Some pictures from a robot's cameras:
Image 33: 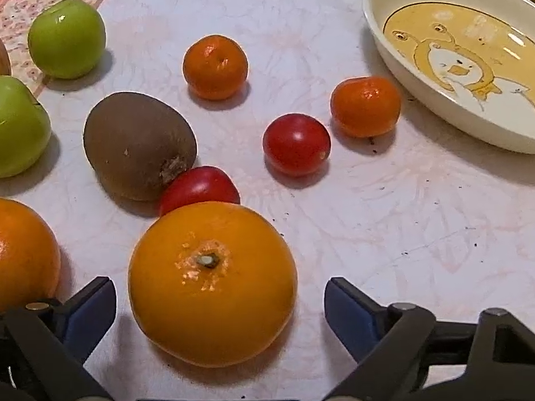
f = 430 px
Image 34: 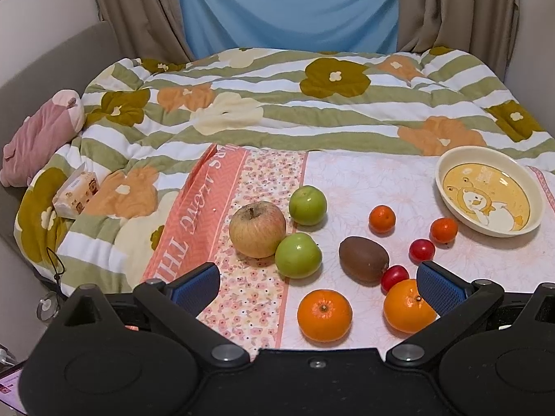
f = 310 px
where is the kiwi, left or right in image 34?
right
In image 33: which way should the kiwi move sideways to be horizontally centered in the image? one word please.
right
